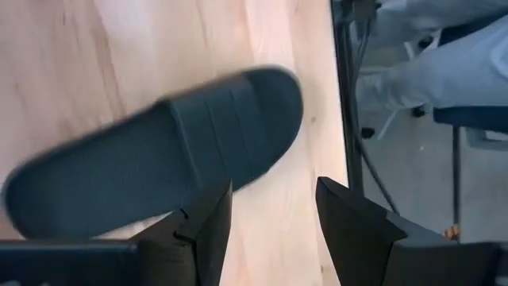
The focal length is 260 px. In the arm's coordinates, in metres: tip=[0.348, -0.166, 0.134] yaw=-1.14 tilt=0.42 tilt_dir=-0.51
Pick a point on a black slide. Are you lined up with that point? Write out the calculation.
Black slide: at (212, 135)
Spot straight below the gripper: (227, 158)
Offset right in the image ≈ -0.011 m
Offset up in the image ≈ 0.018 m
Image right, in the arm's axes = (cos(yaw), sin(yaw)) = (cos(-1.14), sin(-1.14)) = (0.418, -0.909)
Image up, in the arm's axes = (-sin(yaw), cos(yaw)) = (0.909, 0.418)
Move = offset right · image right + offset up · image up = -0.011 · (0.418, -0.909) + 0.018 · (0.909, 0.418) = (0.012, 0.018) m
Goal = tip + move = (0.348, -0.166) + (0.012, 0.018) = (0.360, -0.148) m
Length of the move = √(0.012² + 0.018²) = 0.022 m
Lined up (within 0.02 m)? 0.022 ≥ 0.02, so no
